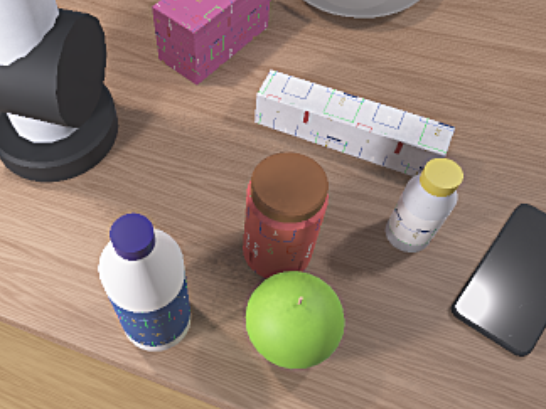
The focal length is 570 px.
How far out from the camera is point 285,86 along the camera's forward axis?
0.607m

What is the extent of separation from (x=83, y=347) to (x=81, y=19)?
29.6 cm

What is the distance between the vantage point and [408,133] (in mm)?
584

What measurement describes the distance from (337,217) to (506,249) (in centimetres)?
15.2

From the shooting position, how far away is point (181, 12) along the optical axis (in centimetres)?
60.8

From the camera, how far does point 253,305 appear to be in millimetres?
467

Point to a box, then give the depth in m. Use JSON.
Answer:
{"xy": [351, 123], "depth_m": 0.586}

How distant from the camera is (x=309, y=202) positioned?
17.45 inches

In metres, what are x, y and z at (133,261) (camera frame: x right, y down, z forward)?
(-0.095, 0.040, 0.379)

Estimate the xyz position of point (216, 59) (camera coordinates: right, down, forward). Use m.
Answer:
(-0.067, -0.168, 0.663)

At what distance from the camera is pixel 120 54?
0.680m

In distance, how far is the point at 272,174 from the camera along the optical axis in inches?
17.89

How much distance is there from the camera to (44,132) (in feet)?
1.799

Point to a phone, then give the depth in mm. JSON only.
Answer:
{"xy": [521, 280], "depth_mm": 554}

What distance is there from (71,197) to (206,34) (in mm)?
228
